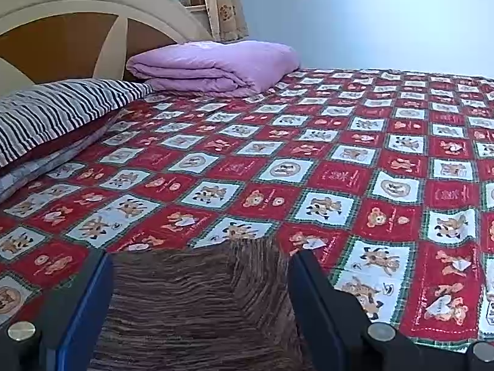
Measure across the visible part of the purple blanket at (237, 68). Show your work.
Physical span: about 60.9 cm
Edge pixels: (130, 71), (298, 67)
Span in the image = sqrt((298 - 130)^2 + (71 - 67)^2) = 168 px
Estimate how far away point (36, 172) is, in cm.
69.0
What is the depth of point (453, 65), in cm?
157.5
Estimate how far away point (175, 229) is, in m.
0.473
